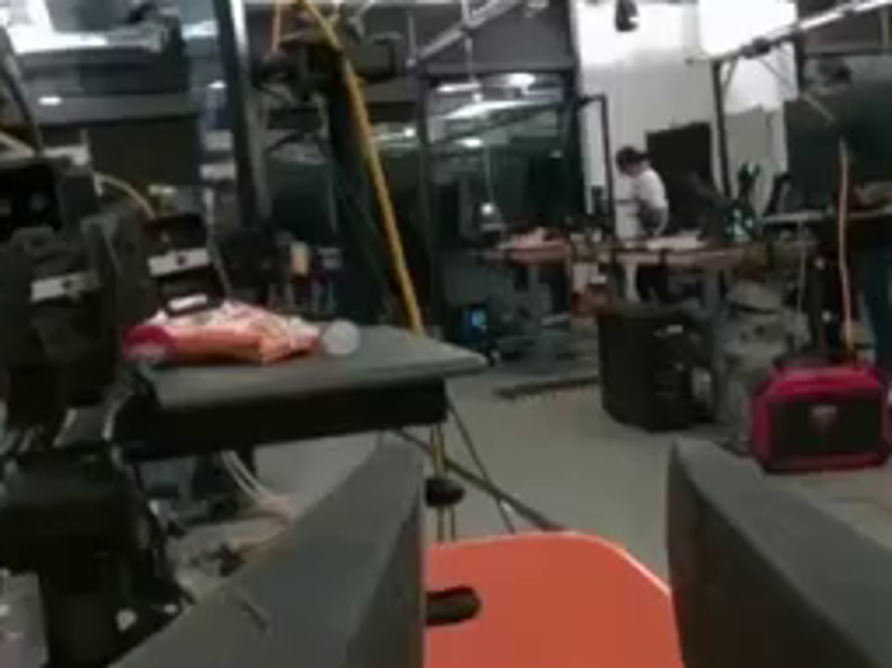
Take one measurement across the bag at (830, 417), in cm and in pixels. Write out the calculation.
Actual size ~ 46.7 cm
Edge pixels: (753, 417), (890, 417)
Size in pixels = 890 - 753 = 137 px
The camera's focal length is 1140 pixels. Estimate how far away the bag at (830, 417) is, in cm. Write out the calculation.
Distance = focal length * actual size / size in pixels = 1140 * 46.7 / 137 = 388.6 cm
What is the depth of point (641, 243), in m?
4.959
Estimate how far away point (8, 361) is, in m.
0.561
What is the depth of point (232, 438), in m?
1.027
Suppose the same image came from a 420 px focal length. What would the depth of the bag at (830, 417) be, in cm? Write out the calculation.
Distance = focal length * actual size / size in pixels = 420 * 46.7 / 137 = 143.2 cm
